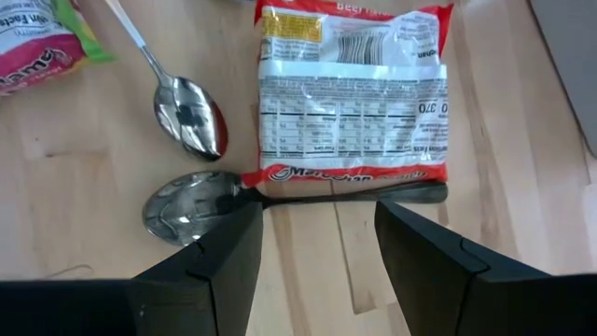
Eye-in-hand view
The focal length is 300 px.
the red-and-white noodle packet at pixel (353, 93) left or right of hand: right
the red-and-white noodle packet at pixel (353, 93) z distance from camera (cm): 17.9
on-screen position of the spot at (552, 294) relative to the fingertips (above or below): below
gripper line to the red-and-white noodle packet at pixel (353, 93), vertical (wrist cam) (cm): 3.3 up
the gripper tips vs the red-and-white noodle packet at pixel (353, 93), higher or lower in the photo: lower
